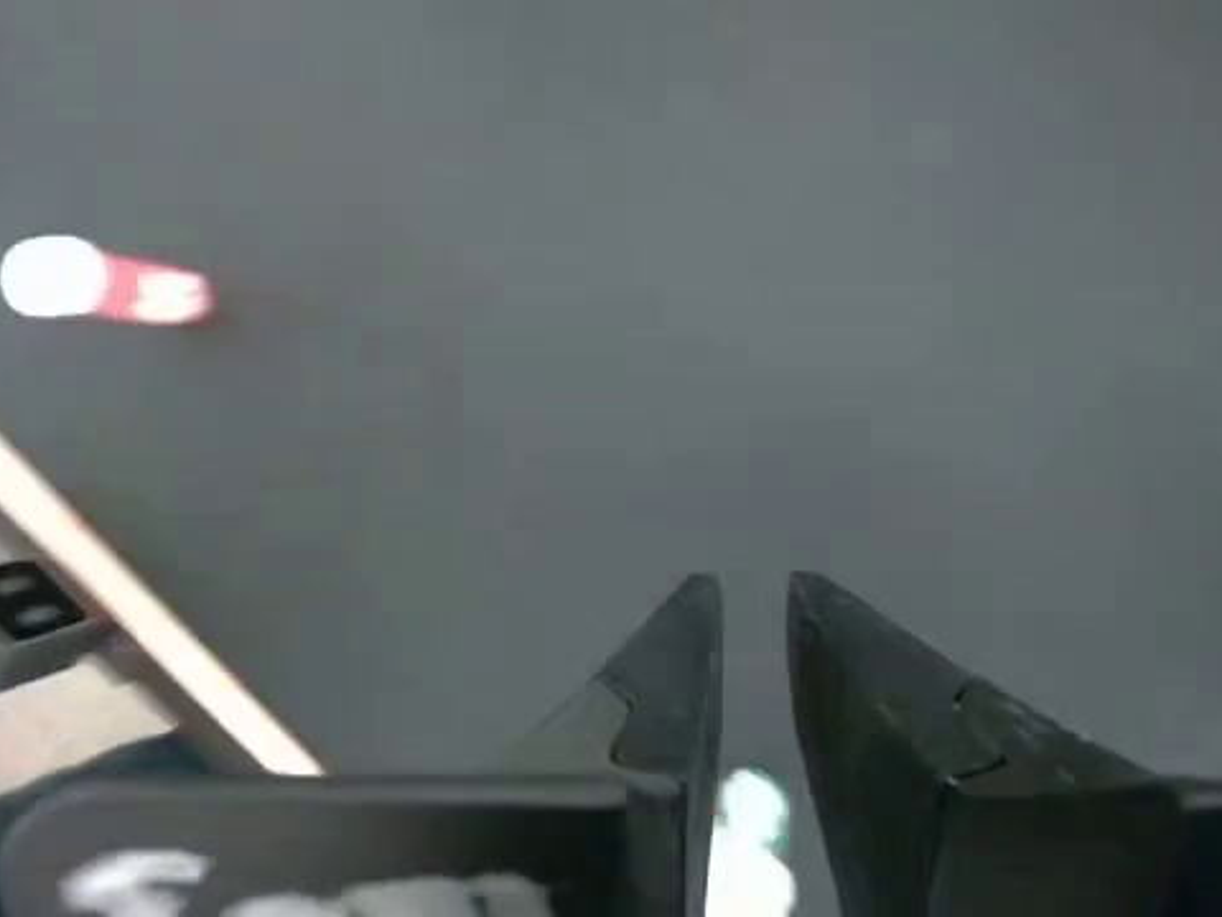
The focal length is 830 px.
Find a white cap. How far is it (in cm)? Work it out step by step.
Position in the image: (52, 266)
Edges: (54, 235), (54, 314)
Span in the image = 314 - 235 = 79 px
Actual span: about 2.8 cm
Distance = focal length * actual span / span in the image = 830 * 2.8 / 79 = 29.4 cm
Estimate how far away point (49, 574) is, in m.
0.35
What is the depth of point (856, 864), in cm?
7.9
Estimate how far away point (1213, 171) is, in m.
0.27
